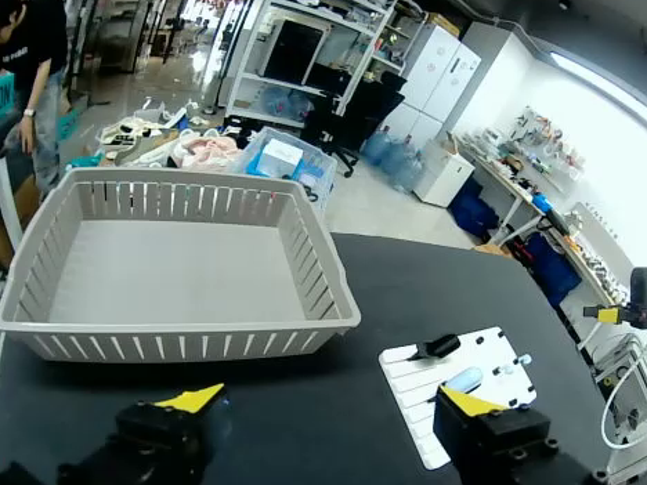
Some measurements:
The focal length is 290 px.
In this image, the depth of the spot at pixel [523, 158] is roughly 281.8 centimeters.
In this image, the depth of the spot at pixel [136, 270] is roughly 29.8 centimeters.
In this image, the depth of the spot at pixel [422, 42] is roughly 252.2 centimeters.
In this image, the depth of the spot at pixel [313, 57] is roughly 249.1 centimeters.
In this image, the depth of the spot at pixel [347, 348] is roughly 32.6 centimeters.
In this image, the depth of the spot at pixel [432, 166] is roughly 276.3 centimeters.
